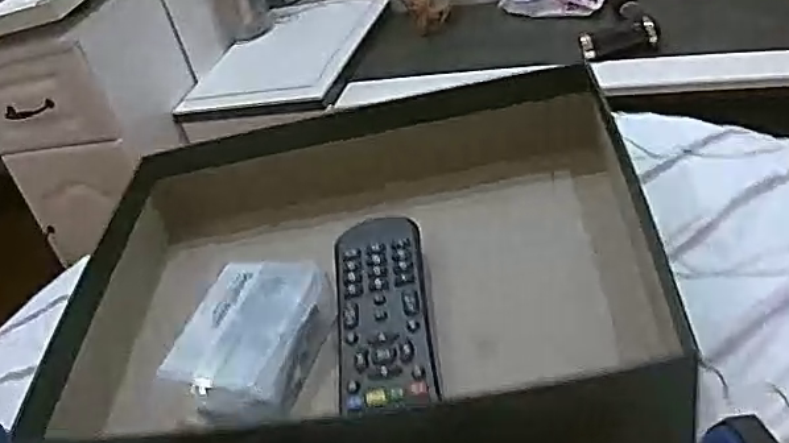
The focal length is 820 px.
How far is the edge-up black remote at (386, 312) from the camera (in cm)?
37.9
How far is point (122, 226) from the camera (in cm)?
45.8
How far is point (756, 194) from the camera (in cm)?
38.6
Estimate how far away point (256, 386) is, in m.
0.349
